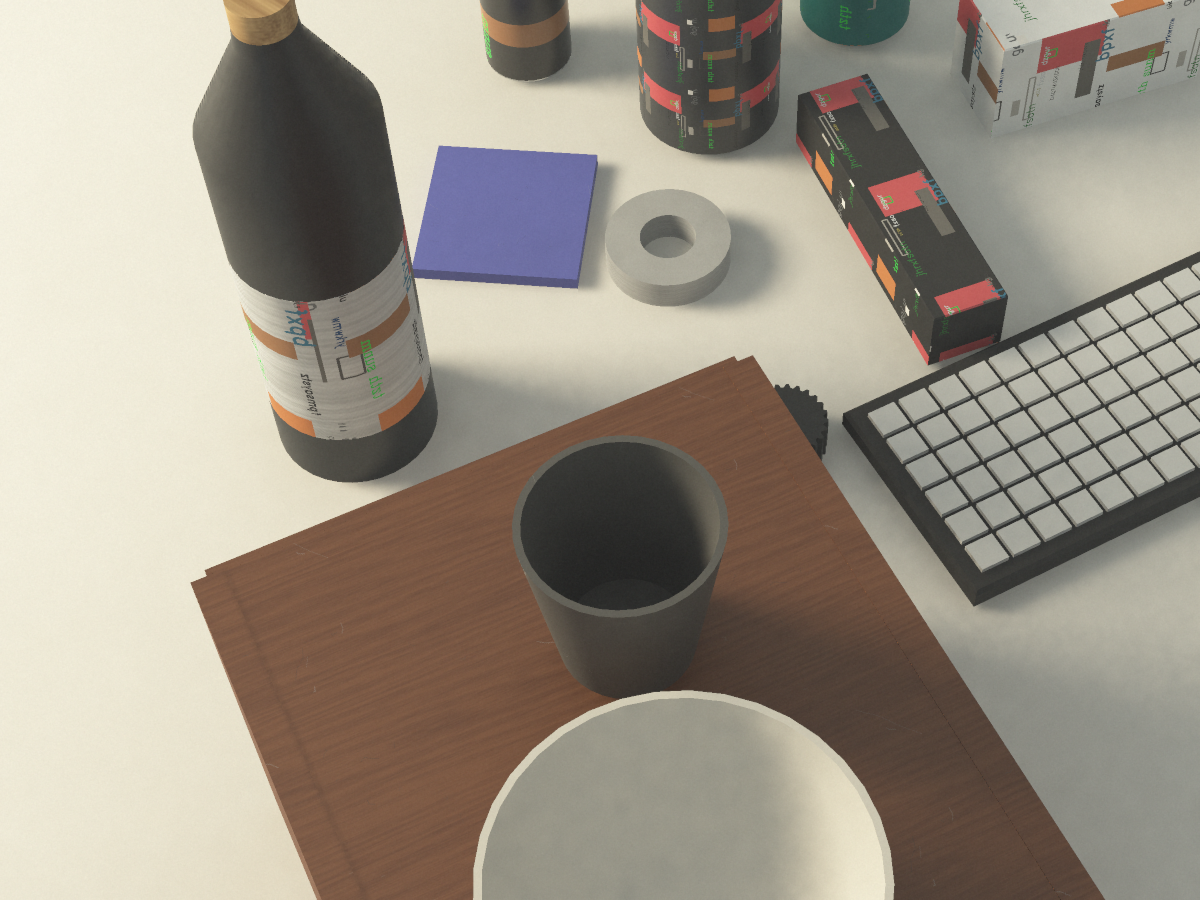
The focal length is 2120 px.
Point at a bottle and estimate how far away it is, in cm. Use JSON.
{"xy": [316, 245], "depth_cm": 98.0}
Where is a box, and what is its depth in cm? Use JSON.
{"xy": [900, 220], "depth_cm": 117.2}
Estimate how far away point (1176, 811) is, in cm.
100.9
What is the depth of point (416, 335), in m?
1.087
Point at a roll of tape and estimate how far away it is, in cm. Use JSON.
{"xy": [668, 273], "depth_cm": 118.7}
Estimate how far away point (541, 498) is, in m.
0.793
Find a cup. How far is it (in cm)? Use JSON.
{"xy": [622, 556], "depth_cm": 84.2}
